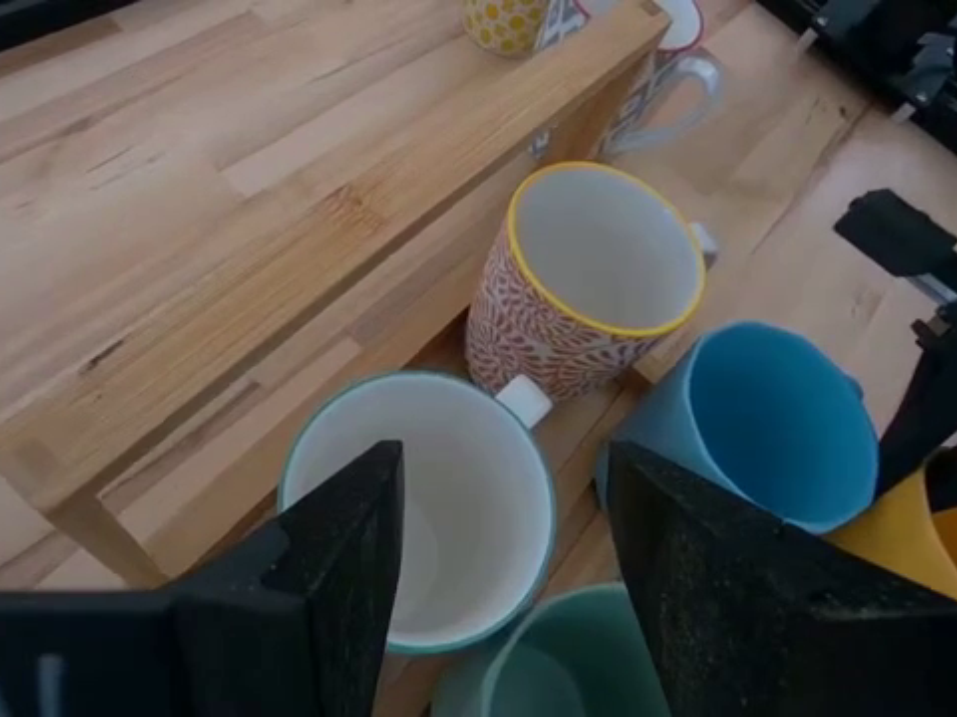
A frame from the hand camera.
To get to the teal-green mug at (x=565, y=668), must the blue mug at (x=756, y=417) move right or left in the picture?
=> left
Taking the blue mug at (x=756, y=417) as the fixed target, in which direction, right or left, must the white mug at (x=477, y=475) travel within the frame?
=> right
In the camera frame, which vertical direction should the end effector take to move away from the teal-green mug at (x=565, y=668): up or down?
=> up
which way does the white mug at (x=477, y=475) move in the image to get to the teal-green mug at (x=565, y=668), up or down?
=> down
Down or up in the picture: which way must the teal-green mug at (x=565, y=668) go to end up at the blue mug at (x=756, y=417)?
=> up
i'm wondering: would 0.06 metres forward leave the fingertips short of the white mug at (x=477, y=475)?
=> yes
